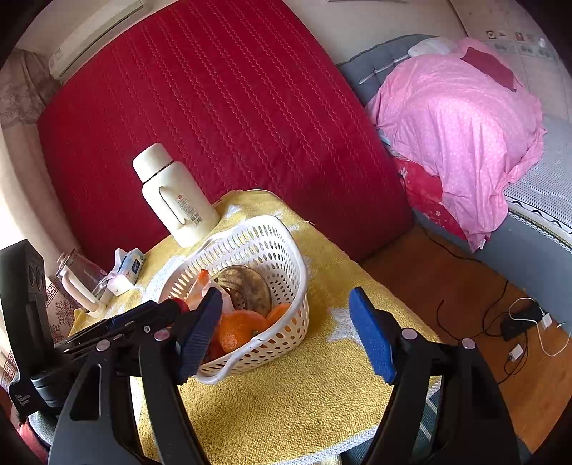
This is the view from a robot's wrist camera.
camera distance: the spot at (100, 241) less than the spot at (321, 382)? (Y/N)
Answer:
N
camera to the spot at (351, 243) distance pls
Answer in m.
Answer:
roughly 1.112 metres
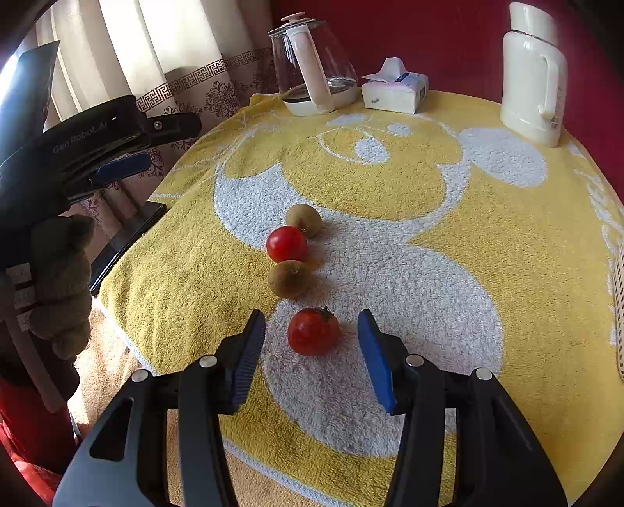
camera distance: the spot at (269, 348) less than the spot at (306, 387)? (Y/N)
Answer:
N
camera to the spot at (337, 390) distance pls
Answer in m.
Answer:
roughly 0.116 metres
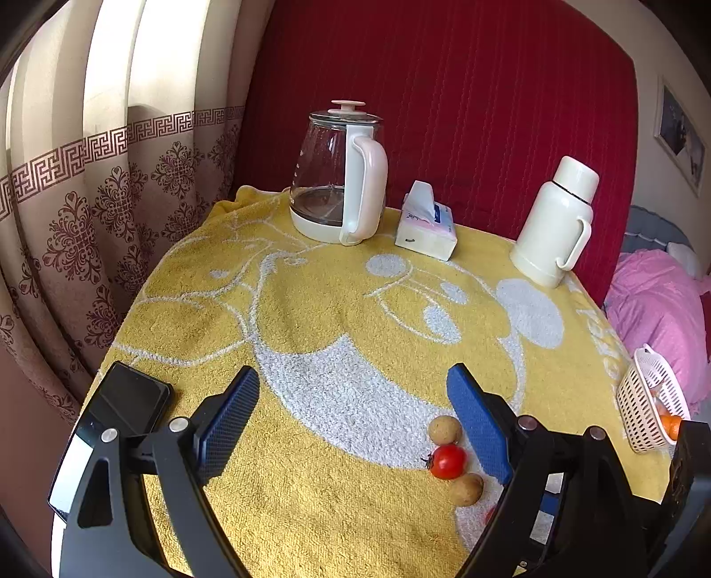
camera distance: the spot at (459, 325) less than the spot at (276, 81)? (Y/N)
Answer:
Y
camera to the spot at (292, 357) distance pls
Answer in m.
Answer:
roughly 0.236 metres
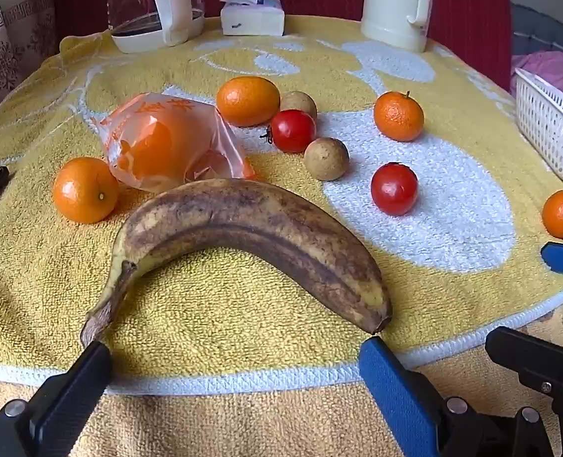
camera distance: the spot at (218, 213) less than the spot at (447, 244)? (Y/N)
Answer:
Y
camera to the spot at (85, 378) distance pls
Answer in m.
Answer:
roughly 0.073 metres
